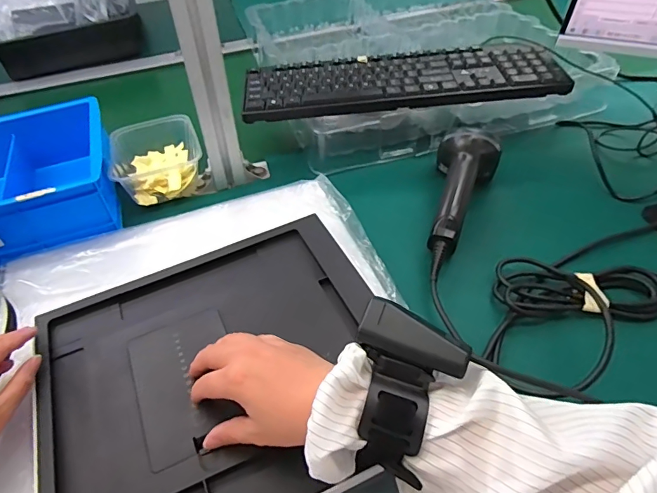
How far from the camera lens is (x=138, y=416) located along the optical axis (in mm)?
329

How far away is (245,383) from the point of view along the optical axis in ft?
0.920

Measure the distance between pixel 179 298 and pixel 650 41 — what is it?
60.6cm

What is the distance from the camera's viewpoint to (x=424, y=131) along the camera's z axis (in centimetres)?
60.5

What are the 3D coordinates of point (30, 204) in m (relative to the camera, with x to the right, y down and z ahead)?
(-0.315, -0.045, 0.433)

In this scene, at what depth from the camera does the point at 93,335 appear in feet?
1.258

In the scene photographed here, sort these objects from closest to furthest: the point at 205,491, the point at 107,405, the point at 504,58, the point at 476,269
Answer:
1. the point at 205,491
2. the point at 107,405
3. the point at 476,269
4. the point at 504,58

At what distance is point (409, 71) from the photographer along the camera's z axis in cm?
57.9

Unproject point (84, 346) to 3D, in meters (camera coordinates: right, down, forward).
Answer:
(-0.222, 0.091, 0.378)

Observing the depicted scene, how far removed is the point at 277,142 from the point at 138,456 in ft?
1.460

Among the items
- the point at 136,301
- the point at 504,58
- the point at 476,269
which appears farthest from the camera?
the point at 504,58

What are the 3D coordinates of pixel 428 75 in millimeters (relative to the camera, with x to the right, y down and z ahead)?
(124, -217, 571)

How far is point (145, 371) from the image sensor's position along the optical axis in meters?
0.352

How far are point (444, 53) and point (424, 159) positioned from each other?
158 millimetres

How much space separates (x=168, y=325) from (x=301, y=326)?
0.119m

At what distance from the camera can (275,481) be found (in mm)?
296

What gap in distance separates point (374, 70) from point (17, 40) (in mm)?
638

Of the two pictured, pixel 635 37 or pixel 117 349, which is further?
pixel 635 37

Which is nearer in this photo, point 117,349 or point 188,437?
point 188,437

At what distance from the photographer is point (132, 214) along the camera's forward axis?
0.520m

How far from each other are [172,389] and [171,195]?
27.3 cm

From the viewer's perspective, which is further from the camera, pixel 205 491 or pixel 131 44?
pixel 131 44

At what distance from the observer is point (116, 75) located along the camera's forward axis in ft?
2.716
